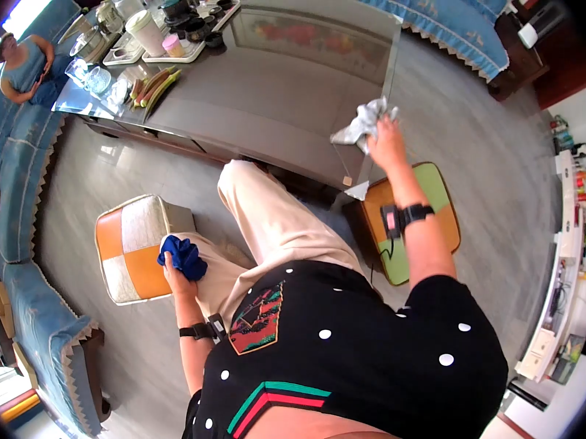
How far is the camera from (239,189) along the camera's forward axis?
52.2cm

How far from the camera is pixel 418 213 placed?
38.2 cm

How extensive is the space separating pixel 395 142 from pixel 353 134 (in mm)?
103

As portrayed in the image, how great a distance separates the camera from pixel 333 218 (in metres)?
0.973

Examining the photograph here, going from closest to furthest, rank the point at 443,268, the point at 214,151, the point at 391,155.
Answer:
1. the point at 443,268
2. the point at 391,155
3. the point at 214,151

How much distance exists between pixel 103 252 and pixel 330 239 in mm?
776

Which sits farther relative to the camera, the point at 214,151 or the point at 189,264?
the point at 214,151

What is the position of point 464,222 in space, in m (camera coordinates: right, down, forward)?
(1.000, 0.015, 1.040)

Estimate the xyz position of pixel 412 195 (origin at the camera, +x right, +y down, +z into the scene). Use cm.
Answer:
(23.2, -4.7, 39.5)

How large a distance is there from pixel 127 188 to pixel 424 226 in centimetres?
130.9

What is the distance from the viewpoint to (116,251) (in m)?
0.587

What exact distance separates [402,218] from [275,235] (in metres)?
0.278

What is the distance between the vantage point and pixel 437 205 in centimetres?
61.5

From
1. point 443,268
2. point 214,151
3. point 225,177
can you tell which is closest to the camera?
point 443,268

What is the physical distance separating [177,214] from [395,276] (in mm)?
948

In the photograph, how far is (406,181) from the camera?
0.403m

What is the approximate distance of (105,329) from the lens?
88.3 cm

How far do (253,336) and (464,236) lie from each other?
1.309 metres

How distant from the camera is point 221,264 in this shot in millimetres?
580

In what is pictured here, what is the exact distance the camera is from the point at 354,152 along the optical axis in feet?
1.680

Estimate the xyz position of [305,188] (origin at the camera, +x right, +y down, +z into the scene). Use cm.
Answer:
(4.4, -11.0, 79.2)
